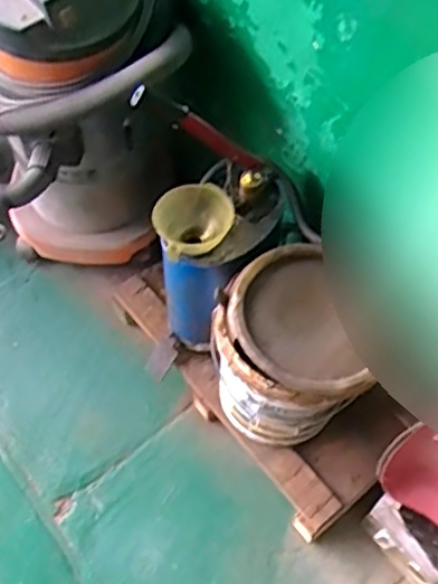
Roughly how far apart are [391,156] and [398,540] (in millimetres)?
684

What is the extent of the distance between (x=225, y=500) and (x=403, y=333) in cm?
48.6

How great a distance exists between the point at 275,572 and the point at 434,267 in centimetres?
63.6

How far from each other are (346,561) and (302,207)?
665 millimetres

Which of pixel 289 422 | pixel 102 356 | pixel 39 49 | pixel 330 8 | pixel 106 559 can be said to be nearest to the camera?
pixel 330 8

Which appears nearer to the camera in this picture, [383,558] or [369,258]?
[369,258]

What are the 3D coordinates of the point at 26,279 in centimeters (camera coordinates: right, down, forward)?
(-43.4, -2.9, 148.1)

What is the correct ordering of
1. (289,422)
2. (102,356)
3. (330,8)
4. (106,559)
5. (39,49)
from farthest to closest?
(102,356)
(106,559)
(289,422)
(39,49)
(330,8)

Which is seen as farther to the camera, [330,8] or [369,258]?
[369,258]

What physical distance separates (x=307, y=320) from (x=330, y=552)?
0.50m

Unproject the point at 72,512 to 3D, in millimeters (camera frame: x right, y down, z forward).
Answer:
(-284, 427, 1272)

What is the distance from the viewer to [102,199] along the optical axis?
136.6 centimetres

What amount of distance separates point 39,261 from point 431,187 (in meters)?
0.88

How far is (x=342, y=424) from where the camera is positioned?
1283 mm

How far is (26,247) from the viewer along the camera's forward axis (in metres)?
1.43

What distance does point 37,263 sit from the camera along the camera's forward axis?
4.888 feet

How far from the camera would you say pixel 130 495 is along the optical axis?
130.6 cm

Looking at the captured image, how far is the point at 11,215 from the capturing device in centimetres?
129.9

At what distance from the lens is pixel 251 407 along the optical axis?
45.18 inches

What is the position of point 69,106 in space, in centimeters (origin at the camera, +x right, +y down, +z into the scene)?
(-24.1, -29.8, 106.9)

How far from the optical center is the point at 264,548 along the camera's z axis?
4.166 ft

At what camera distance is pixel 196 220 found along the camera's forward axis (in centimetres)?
112.1
